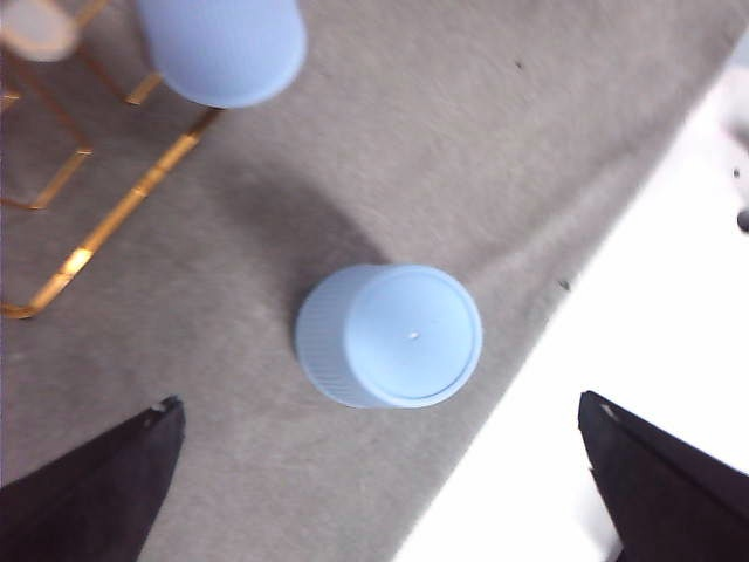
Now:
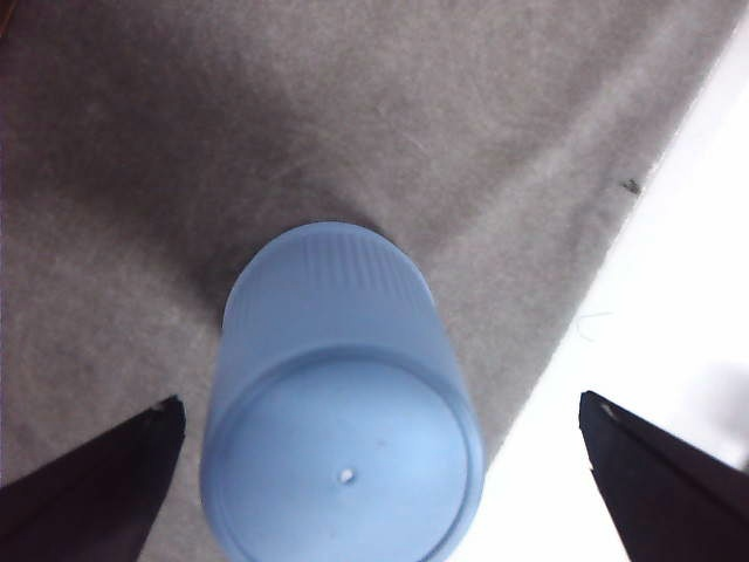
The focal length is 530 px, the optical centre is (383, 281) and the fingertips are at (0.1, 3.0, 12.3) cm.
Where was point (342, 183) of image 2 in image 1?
[386, 247]
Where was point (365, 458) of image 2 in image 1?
[424, 327]
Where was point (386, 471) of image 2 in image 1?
[434, 335]
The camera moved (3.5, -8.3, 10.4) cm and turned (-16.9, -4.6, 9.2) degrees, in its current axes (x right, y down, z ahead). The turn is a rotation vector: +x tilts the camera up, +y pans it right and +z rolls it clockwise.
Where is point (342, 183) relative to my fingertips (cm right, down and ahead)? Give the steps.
In image 1: (386, 247)
Lens distortion: small
Corrected for the turn = (386, 247) rotated by (16.9, 4.6, -9.2) degrees = (411, 79)
Parallax in y = 79 - 183 = -104 px
Pixels from centre = 79 - 281 = -202 px
Depth = (focal length × move down - pixels from centre × move ahead) / parallax = (530 × (-8.3) - (-202) × 10.4) / (-104) = (-4399 - (-2100.8)) / (-104) = -2298.2 / (-104) = 22.1 cm
Right of the camera = (x - centre x) × depth / focal length = (342 - 383) × 22.1 / 530 = -1.7 cm
Down from the camera = (y - centre y) × depth / focal length = (183 - 281) × 22.1 / 530 = -4.1 cm
From the fingertips = (right, down, depth) - fingertips = (-1.7, -4.1, 22.1) - (0.1, 3.0, 12.3) = (-1.8, -7.1, 9.8) cm
Between the fingers? no
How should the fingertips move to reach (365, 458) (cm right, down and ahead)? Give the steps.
In image 1: (424, 327)
Lens distortion: small
Corrected for the turn = (424, 327) rotated by (16.9, 4.6, -9.2) degrees = (463, 158)
Parallax in y = 158 - 458 = -300 px
Pixels from centre = 158 - 281 = -123 px
Depth = (focal length × move down - pixels from centre × move ahead) / parallax = (530 × (-8.3) - (-123) × 10.4) / (-300) = (-4399 - (-1279.2)) / (-300) = -3119.8 / (-300) = 10.4 cm
Right of the camera = (x - centre x) × depth / focal length = (365 - 383) × 10.4 / 530 = -0.4 cm
Down from the camera = (y - centre y) × depth / focal length = (458 - 281) × 10.4 / 530 = 3.5 cm
From the fingertips = (right, down, depth) - fingertips = (-0.4, 3.5, 10.4) - (0.1, 3.0, 12.3) = (-0.5, 0.5, -1.9) cm
Between the fingers? yes
